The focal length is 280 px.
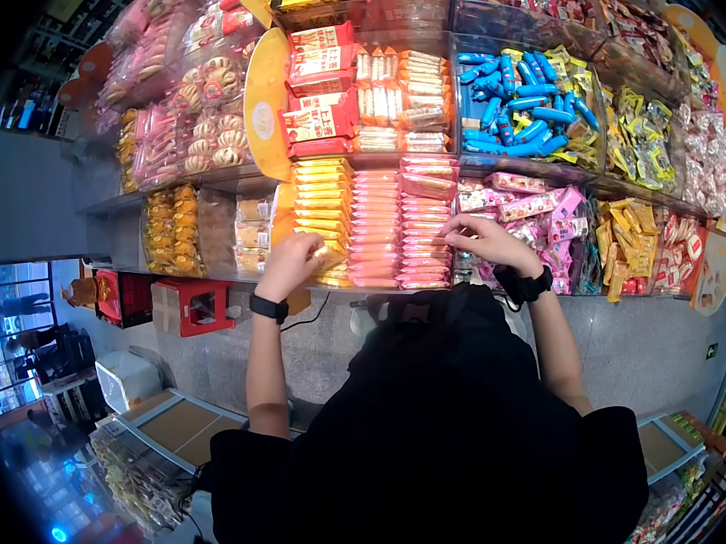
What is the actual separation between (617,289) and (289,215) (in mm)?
743

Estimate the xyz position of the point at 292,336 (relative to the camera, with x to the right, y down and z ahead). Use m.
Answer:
(-0.395, 0.362, 1.493)

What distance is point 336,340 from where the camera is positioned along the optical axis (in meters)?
1.445

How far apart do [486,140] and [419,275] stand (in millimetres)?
285

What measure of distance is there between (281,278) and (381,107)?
1.103 feet

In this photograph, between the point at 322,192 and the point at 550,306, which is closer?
the point at 550,306

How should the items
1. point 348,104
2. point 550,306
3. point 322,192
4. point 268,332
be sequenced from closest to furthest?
point 550,306 < point 268,332 < point 348,104 < point 322,192

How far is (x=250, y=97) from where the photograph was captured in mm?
324

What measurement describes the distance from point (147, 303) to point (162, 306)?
0.411m

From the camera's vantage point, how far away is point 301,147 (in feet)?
1.473

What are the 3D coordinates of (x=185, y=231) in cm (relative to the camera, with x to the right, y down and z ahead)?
(-45.2, -9.9, 59.6)

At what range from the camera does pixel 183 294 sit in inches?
45.26

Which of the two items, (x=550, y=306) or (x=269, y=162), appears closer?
(x=550, y=306)

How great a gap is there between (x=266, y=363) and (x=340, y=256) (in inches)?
9.14

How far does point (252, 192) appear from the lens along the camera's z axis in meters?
0.735

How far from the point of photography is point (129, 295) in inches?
44.30

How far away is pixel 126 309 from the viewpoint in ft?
3.679

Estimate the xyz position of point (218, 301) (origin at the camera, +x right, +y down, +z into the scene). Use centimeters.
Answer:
(-81.1, 16.5, 140.5)

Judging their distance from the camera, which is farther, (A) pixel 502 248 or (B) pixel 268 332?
(B) pixel 268 332

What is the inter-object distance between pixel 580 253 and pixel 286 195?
614 mm

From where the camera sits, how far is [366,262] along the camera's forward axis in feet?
1.768

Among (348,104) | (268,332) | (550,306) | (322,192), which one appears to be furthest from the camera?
(322,192)

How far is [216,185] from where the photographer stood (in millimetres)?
686
